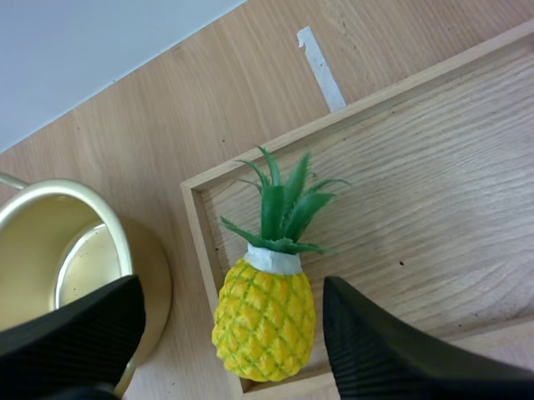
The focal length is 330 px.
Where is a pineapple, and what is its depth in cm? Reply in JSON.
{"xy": [262, 335], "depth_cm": 16.5}
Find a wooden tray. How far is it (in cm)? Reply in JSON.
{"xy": [430, 231], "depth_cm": 19.8}
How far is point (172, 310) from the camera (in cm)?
25.9
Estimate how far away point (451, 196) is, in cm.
19.7
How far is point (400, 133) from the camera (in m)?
0.214
